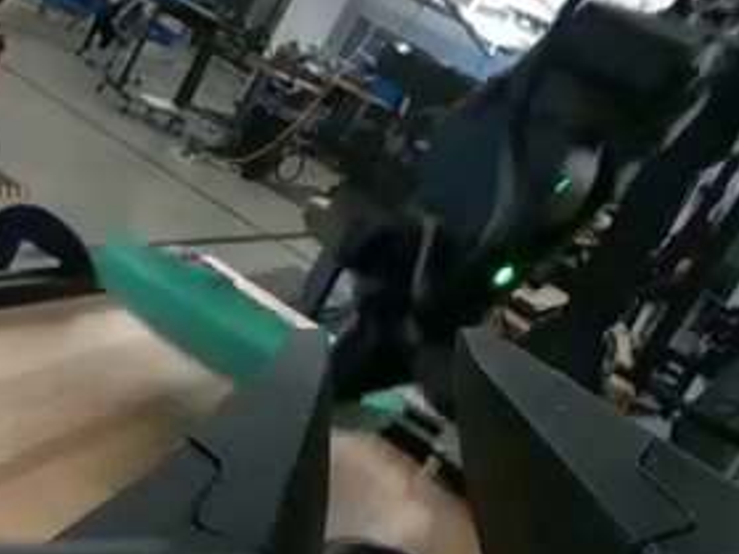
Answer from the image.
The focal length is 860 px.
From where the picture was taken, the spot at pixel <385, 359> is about 46 centimetres away.
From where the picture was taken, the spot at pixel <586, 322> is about 71 centimetres away.
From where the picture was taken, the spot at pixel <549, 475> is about 7 centimetres away.
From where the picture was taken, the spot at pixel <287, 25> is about 565 centimetres away.
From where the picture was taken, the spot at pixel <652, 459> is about 7 centimetres away.
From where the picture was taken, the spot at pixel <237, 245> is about 458 centimetres away.
